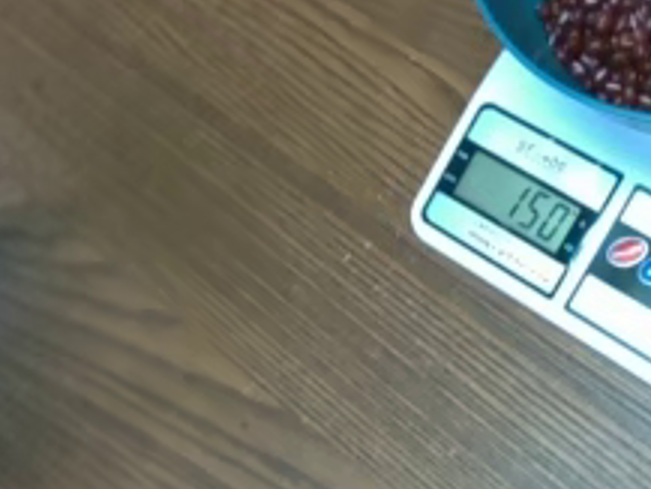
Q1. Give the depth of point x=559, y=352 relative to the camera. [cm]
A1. 38.2 cm

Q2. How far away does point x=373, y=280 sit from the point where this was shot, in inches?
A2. 16.8 in

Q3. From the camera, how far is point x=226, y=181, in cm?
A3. 47.3 cm

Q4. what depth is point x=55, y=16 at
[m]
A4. 0.547 m

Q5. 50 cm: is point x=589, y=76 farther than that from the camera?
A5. no

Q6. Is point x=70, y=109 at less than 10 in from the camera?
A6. no

